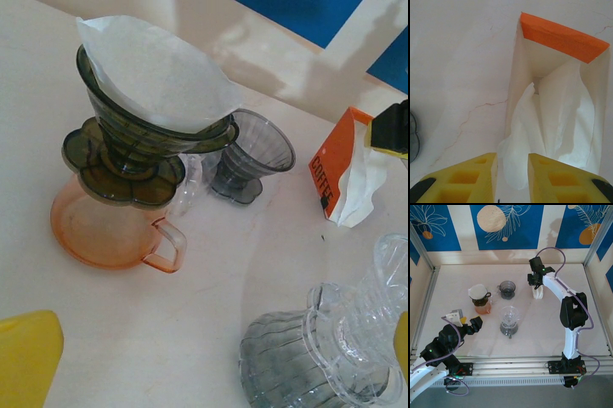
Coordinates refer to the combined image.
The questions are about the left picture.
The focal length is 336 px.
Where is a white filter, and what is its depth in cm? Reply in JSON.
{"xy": [155, 72], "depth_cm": 21.5}
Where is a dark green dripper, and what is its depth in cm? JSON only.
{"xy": [155, 128], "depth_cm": 19.1}
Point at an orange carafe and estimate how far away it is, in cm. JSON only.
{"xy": [109, 234], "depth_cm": 29.3}
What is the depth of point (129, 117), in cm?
18.6
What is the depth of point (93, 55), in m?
0.188
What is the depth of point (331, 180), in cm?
53.0
